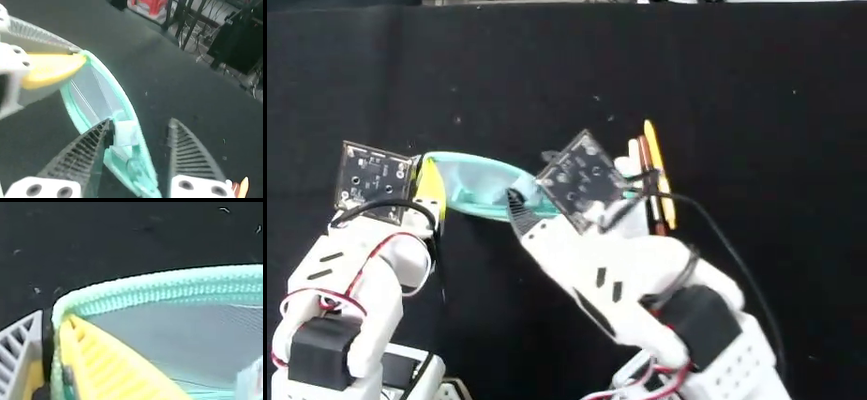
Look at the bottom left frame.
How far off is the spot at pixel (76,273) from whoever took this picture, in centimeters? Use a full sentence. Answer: From the lens, the spot at pixel (76,273) is about 32.8 cm away.
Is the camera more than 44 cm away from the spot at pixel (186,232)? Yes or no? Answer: no
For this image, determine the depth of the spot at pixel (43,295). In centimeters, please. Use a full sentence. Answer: The camera depth at the spot at pixel (43,295) is 32.0 cm.
